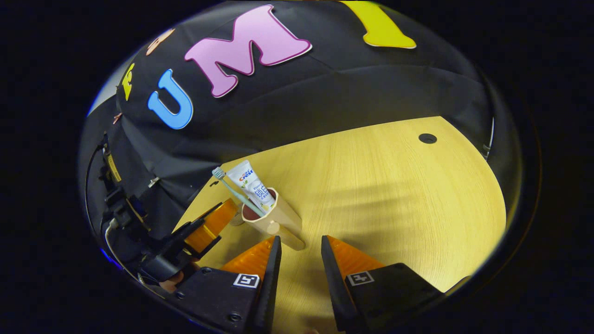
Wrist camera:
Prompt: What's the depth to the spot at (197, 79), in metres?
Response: about 0.331 metres

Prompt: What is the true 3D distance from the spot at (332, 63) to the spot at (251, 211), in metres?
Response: about 0.441 metres

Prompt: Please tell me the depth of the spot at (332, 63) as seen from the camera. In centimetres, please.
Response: about 29.2 centimetres

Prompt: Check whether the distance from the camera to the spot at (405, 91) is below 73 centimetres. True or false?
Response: true

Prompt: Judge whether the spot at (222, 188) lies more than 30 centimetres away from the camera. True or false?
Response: true

